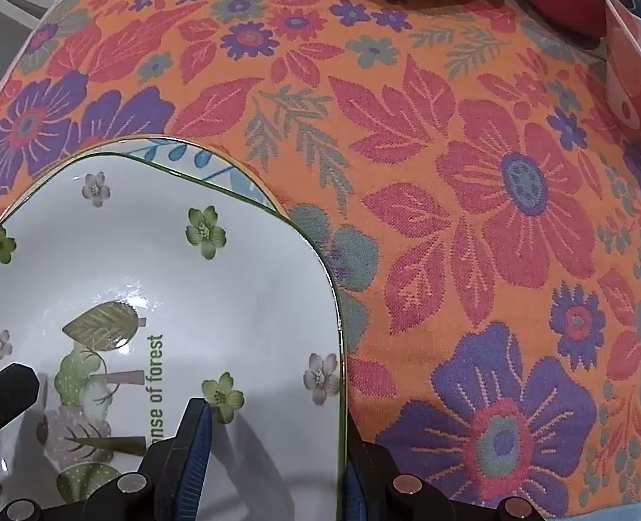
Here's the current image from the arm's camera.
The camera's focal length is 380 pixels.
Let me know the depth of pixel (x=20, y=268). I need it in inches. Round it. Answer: Roughly 5 in.
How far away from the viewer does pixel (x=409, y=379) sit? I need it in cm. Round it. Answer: Roughly 15 cm.
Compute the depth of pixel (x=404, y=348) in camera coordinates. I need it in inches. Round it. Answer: Roughly 6 in.
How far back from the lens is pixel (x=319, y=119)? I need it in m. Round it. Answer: Roughly 0.20 m.
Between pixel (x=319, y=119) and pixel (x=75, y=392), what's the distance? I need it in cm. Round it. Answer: Roughly 18 cm.
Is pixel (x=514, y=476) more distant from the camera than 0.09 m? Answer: Yep.
